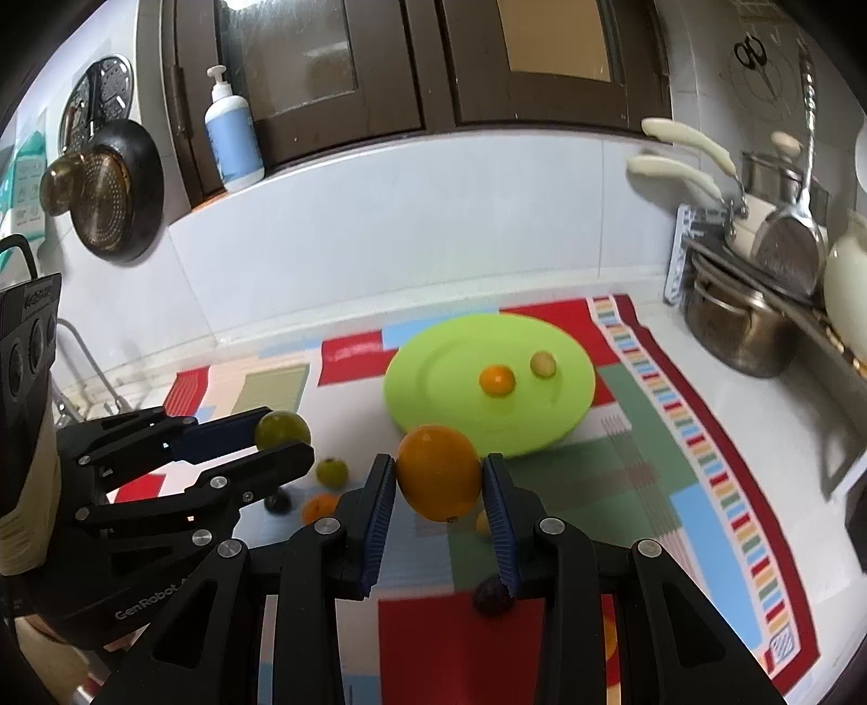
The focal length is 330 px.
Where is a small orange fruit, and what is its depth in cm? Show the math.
Position in the image: (498, 378)
Edges: (479, 382), (514, 379)
Span in the image = √((514 − 479)² + (382 − 379)²) = 35 px
Actual span ≈ 3.5 cm
Distance = focal length × actual span / span in the image = 330 × 3.5 / 35 = 33.0 cm
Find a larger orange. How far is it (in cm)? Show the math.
Position in the image: (438, 461)
Edges: (438, 425), (438, 521)
Span in the image = 521 − 425 = 96 px
Actual span ≈ 3.5 cm
Distance = focal length × actual span / span in the image = 330 × 3.5 / 96 = 12.0 cm
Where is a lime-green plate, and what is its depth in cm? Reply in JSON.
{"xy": [432, 378], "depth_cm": 36.7}
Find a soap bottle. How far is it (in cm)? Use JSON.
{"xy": [233, 145], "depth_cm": 27.7}
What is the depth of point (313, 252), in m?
0.38
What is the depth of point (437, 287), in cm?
42.7
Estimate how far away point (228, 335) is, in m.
0.44
